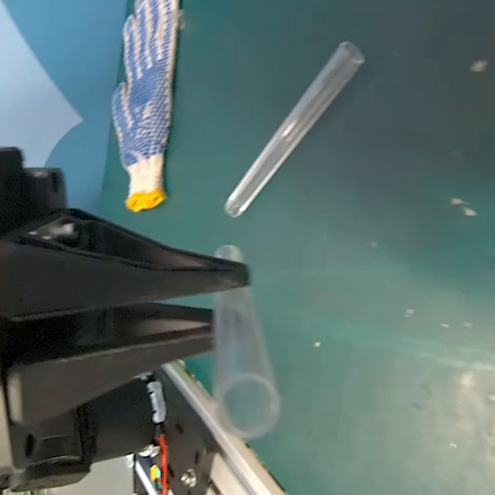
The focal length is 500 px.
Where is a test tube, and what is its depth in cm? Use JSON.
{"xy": [344, 62], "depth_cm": 29.5}
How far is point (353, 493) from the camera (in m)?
0.276
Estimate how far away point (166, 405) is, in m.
0.440
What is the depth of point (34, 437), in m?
0.162
